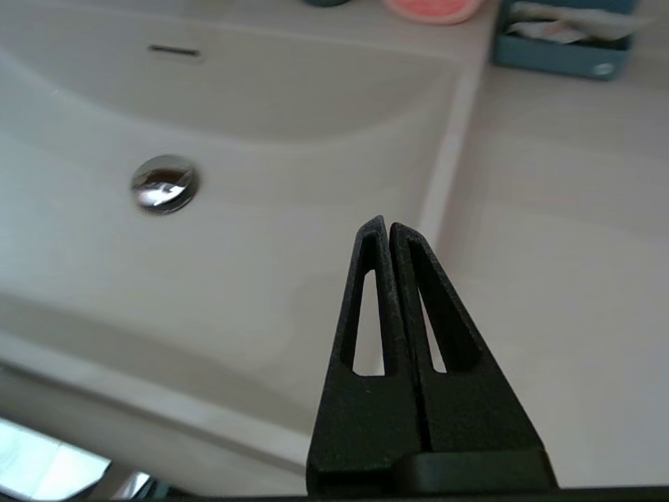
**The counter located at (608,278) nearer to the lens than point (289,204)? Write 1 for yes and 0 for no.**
1

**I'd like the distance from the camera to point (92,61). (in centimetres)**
51.0

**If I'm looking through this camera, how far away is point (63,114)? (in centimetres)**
55.1

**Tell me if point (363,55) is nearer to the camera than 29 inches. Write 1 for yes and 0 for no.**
1

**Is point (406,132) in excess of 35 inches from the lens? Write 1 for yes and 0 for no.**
0

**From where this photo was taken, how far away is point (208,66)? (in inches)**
18.1

